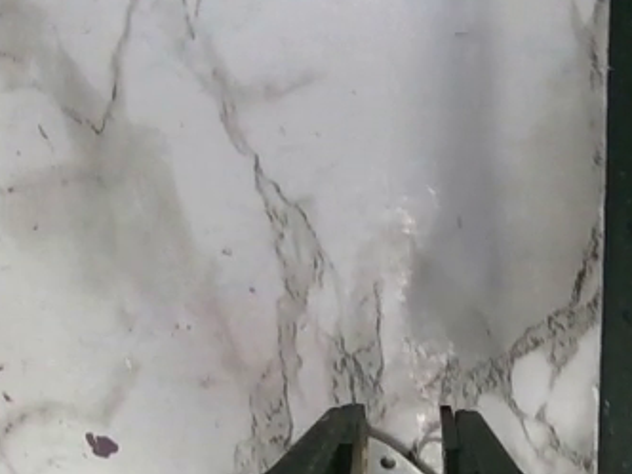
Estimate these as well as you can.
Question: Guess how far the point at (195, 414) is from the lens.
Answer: The camera is 21 centimetres from the point at (195, 414).

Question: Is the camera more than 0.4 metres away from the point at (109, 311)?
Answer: No

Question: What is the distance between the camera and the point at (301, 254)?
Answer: The point at (301, 254) sits about 19 centimetres away.

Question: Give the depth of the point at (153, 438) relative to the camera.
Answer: Roughly 22 centimetres from the viewpoint.

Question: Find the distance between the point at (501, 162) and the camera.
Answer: Maybe 17 centimetres.

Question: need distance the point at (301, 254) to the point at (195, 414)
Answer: My estimate is 6 centimetres.

